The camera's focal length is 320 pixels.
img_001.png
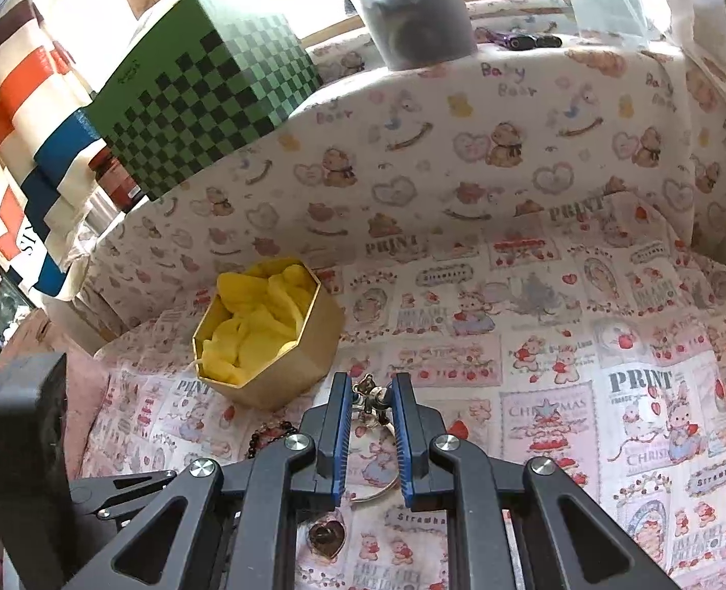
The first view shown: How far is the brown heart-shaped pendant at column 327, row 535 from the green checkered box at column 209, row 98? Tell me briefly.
roughly 29.4cm
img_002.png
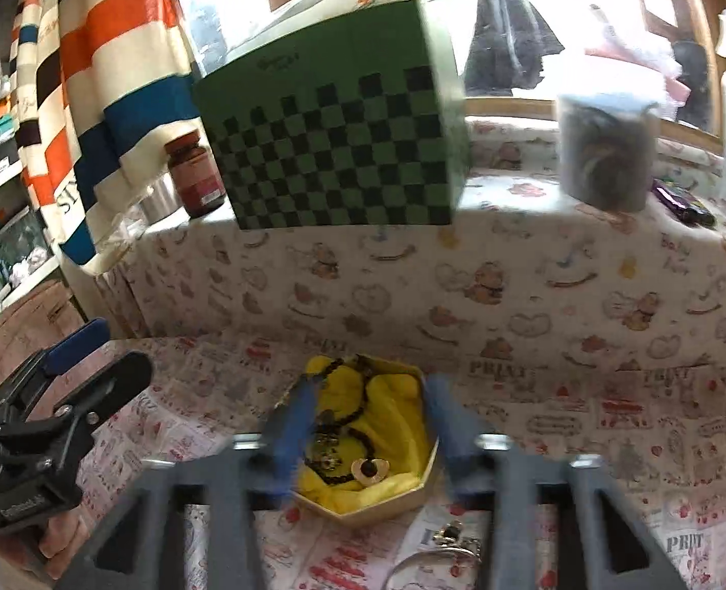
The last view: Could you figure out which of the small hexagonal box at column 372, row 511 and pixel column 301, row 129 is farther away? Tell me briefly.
pixel column 301, row 129
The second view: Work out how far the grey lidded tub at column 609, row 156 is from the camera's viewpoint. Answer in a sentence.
The grey lidded tub at column 609, row 156 sits about 14.2cm away.
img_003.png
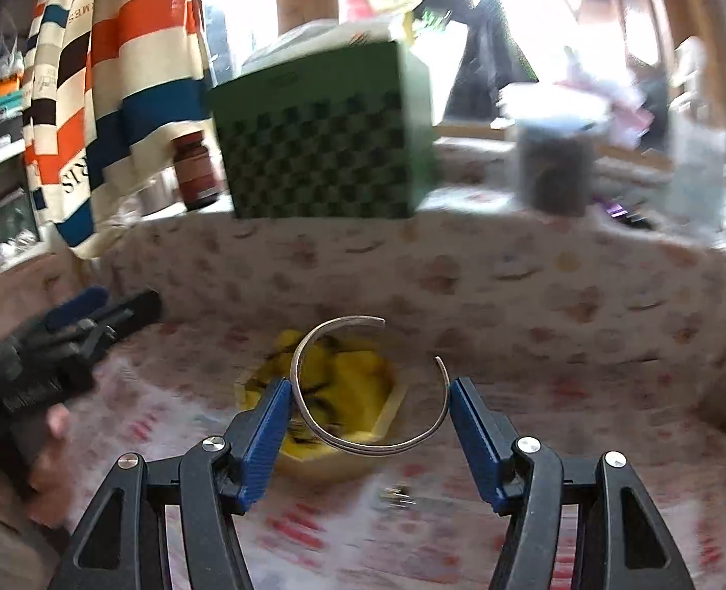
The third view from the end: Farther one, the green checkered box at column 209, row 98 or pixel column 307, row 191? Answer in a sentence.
Pixel column 307, row 191 is the farther one.
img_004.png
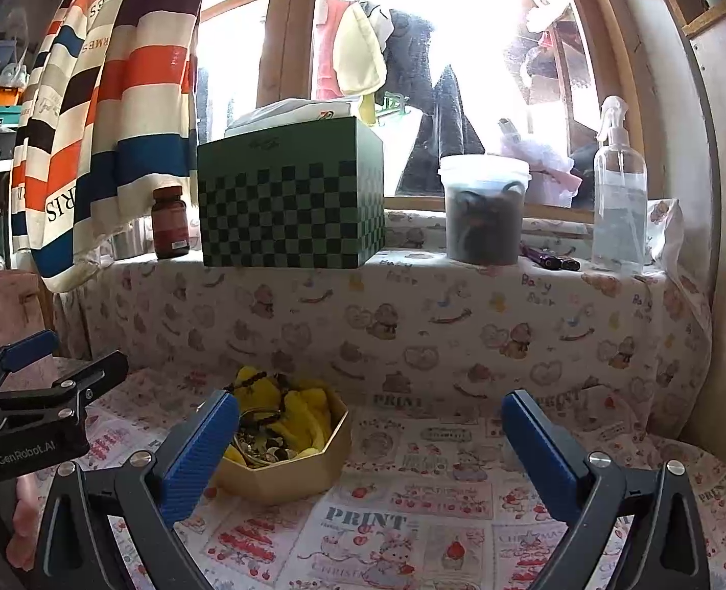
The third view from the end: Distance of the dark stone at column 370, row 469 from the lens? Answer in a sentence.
It's roughly 19.0cm from the lens.
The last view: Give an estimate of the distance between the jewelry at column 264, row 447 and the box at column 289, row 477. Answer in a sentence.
The distance is about 5.9cm.
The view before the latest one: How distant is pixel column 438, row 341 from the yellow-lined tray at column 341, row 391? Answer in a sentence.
It comes to 11.0cm.
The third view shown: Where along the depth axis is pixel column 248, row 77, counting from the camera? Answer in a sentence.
The camera is 19.6cm from pixel column 248, row 77.
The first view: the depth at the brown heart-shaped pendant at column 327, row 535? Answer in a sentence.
The depth is 13.7cm.
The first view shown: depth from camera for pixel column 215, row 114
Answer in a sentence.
It's 18.7cm away.
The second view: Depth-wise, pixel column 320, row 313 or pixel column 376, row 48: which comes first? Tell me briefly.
pixel column 376, row 48
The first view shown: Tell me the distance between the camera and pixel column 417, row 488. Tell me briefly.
Maybe 6.5cm.
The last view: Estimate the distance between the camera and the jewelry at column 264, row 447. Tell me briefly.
About 22.8cm from the camera.
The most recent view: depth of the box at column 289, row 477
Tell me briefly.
Approximately 17.9cm.
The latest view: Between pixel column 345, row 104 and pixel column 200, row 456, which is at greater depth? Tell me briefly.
Pixel column 345, row 104, by depth.
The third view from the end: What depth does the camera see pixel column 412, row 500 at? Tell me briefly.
Roughly 15.6cm.
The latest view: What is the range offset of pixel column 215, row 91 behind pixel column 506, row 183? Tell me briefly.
Roughly 24.9cm farther from the camera.
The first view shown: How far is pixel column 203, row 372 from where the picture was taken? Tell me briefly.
Depth: 21.1cm.
